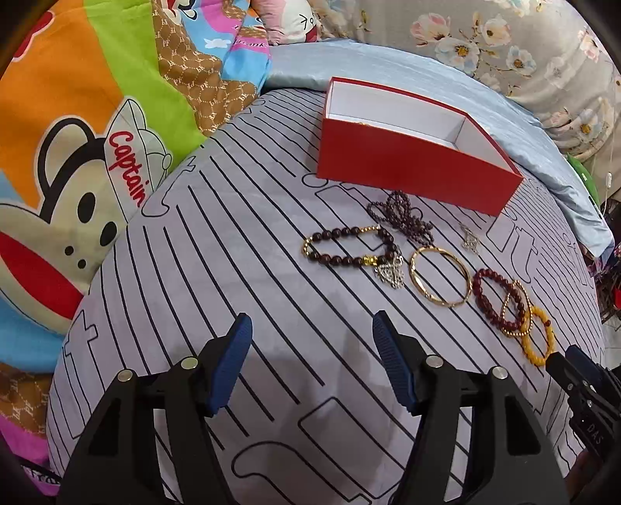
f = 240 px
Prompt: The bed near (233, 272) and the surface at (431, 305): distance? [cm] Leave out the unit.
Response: 14.8

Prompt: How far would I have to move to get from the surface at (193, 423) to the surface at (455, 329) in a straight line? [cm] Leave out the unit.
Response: 17.6

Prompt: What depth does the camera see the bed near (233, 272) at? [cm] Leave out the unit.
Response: 16.4

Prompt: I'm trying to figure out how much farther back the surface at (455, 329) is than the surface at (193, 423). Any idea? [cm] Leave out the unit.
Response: 10.3

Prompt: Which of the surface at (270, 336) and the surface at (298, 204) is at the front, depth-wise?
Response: surface at (270, 336)

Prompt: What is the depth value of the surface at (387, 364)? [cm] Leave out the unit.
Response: 9.4

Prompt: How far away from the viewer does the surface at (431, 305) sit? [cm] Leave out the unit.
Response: 16.2

